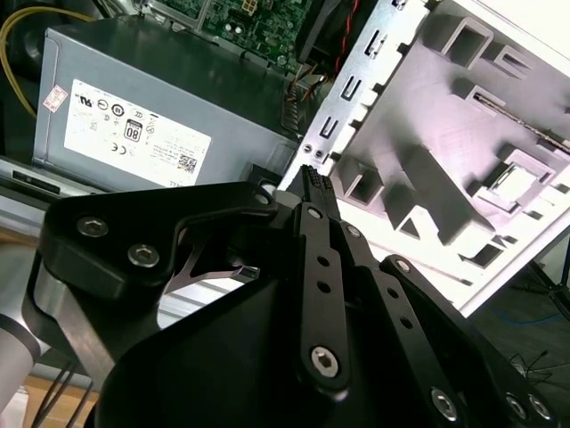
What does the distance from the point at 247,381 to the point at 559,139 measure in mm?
399

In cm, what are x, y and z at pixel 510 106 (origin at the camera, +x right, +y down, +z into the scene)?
(21.9, -10.2, 33.7)

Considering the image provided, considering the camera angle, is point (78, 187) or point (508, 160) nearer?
point (78, 187)

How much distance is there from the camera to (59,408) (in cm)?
56.7

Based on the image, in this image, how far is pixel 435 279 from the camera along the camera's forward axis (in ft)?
1.534

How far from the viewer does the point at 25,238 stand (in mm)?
428

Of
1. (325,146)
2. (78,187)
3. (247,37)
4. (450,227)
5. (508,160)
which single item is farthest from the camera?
(508,160)

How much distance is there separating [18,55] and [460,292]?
57.0 centimetres

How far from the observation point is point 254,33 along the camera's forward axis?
11.70 inches

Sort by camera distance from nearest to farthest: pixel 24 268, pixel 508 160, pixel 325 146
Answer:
pixel 325 146, pixel 508 160, pixel 24 268

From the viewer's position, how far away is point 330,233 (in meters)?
0.129

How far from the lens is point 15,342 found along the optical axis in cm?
38.2

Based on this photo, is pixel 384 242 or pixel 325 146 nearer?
pixel 325 146

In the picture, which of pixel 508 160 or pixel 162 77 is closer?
pixel 162 77

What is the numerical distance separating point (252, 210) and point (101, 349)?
5.6 cm

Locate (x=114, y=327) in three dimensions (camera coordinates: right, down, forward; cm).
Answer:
(-3.4, 2.3, 7.0)

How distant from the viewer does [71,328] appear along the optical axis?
2.93 inches

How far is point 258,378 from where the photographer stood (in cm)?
6.4

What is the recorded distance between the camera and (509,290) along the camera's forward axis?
163.1 centimetres

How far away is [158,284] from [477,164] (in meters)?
0.383

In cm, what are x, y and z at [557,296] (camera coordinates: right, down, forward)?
(89.5, 27.6, 113.8)

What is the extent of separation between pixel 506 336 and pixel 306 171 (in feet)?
6.974

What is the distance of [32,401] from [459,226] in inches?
38.72
